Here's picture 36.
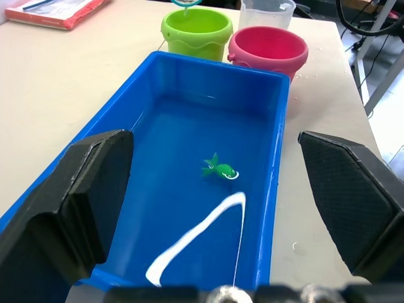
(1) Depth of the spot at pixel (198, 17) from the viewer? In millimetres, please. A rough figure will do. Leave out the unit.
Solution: 432
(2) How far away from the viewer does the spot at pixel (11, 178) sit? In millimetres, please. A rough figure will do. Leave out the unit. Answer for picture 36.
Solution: 290
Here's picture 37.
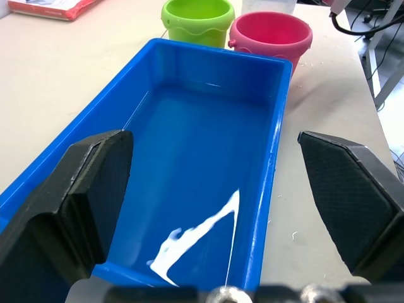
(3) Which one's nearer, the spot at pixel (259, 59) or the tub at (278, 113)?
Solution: tub at (278, 113)
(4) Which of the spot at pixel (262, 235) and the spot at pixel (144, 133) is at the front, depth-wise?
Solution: spot at pixel (262, 235)
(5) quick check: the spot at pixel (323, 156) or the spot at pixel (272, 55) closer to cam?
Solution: spot at pixel (323, 156)
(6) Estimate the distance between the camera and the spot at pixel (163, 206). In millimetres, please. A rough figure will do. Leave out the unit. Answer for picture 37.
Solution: 252
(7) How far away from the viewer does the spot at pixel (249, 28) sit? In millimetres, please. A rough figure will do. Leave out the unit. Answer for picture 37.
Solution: 375
